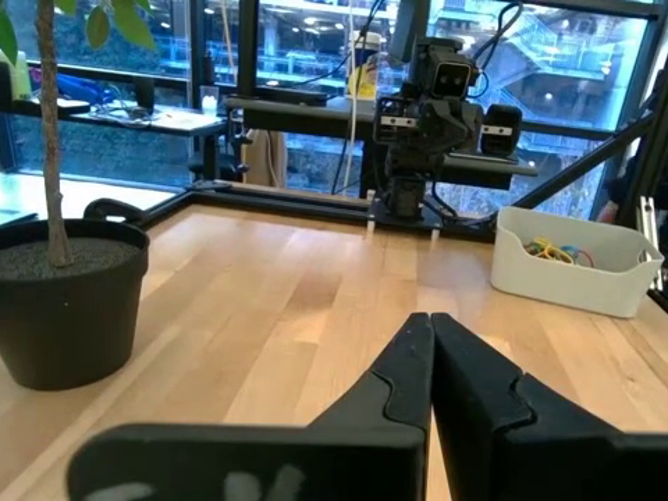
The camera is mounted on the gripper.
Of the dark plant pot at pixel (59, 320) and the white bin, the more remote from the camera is the white bin.
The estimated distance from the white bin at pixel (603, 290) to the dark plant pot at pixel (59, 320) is 21 inches.
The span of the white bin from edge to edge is 7 inches.
